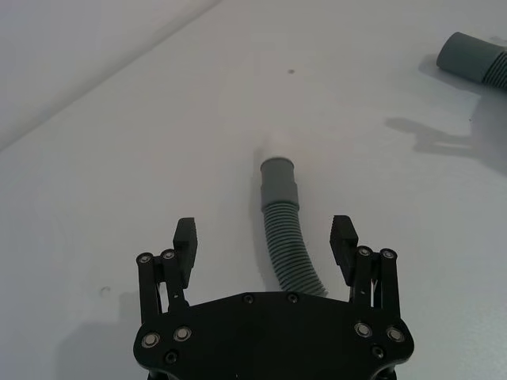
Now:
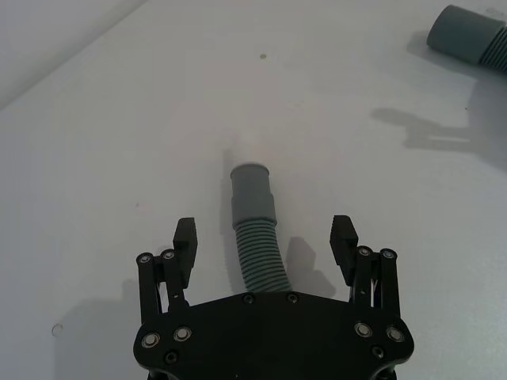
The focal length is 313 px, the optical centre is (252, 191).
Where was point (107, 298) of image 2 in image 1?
hidden
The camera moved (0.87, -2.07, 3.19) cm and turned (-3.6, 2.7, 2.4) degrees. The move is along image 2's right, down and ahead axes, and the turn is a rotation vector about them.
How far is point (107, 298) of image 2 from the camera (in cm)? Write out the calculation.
Match in image 1: hidden, so can't triangulate
Estimated depth ≈ 18.7 cm
